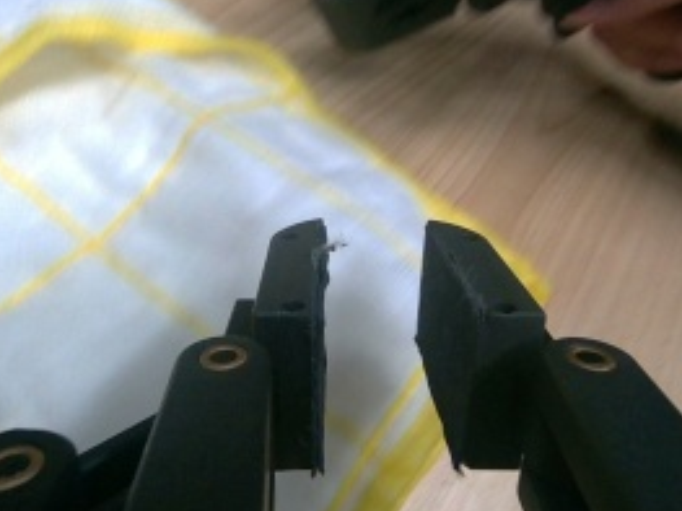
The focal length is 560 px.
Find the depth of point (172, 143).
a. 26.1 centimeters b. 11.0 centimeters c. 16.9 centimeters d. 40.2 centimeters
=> c
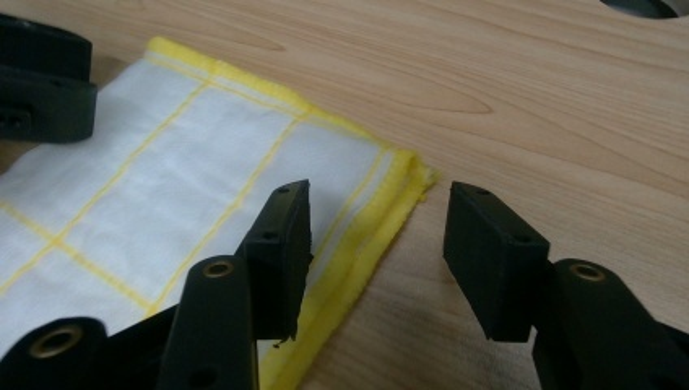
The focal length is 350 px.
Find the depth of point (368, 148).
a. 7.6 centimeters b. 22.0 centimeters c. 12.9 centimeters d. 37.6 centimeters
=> c
